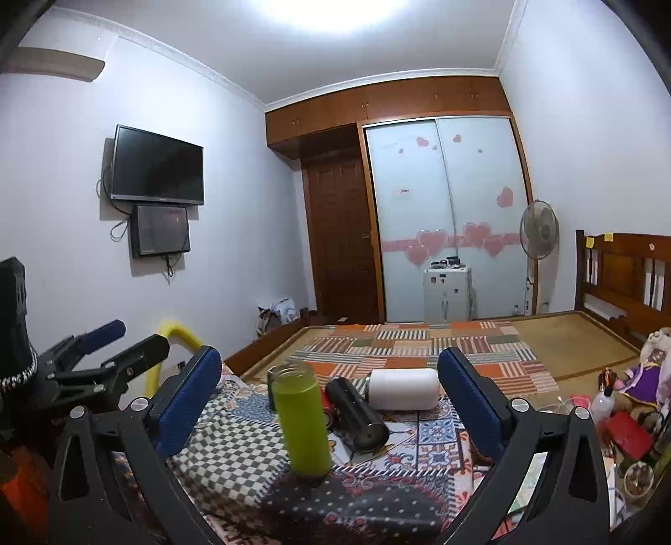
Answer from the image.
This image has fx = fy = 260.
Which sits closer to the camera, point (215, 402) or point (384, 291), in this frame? Of point (215, 402) and point (384, 291), nearest the camera position is point (215, 402).
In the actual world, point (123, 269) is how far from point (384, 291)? Point (123, 269) and point (384, 291) sit about 2.10 m from each other.
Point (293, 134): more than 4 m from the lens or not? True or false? false
